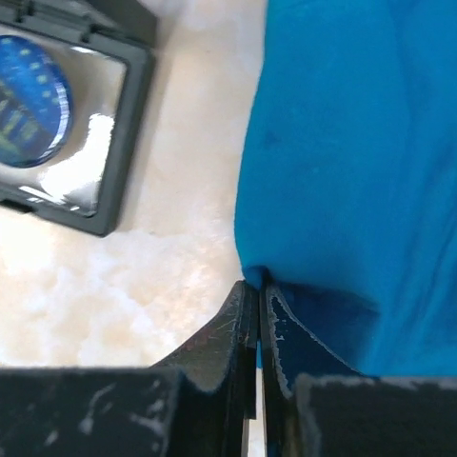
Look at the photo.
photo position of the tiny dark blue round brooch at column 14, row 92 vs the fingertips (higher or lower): Higher.
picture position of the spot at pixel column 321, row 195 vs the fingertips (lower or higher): Higher.
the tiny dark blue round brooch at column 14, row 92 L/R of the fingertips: Left.
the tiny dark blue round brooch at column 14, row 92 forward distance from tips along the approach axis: 0.04 meters.
